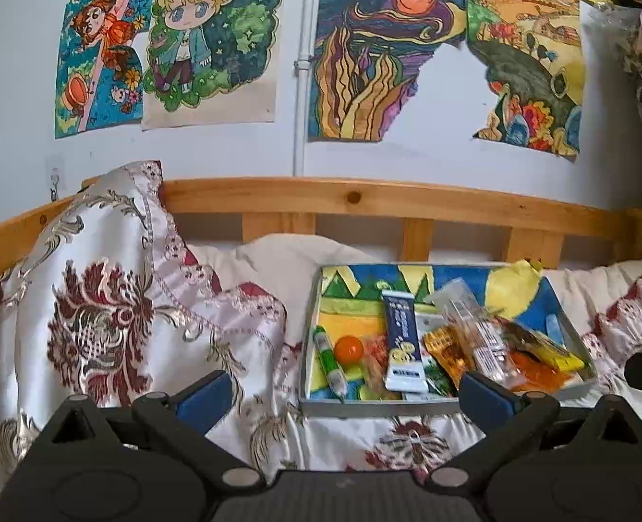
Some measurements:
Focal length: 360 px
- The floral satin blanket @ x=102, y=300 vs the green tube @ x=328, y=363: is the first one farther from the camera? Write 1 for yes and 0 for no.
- 0
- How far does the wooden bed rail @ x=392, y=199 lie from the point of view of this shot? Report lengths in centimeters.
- 53.8 cm.
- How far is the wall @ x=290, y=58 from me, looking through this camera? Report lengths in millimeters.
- 531 mm.
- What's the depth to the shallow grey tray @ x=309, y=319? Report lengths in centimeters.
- 45.0 cm.
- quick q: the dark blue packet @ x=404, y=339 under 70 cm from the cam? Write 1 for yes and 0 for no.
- 1
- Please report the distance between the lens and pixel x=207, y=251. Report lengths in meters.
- 0.510 m.
